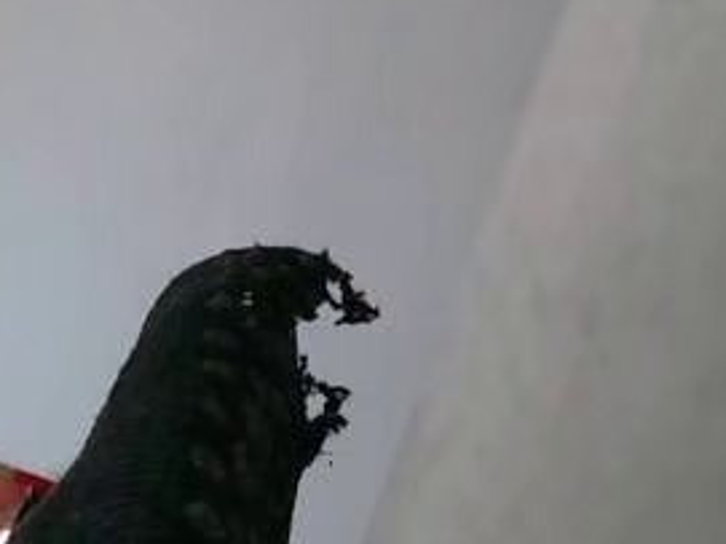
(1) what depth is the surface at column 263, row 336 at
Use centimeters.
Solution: 8.3 centimeters
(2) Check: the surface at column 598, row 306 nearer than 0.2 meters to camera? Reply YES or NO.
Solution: YES
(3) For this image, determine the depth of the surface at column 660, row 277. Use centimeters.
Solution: 7.7 centimeters
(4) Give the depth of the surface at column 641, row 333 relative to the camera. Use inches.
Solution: 3.0 inches
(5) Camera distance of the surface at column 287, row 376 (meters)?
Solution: 0.085 meters
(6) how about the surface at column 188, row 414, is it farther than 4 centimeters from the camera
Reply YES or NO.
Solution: YES
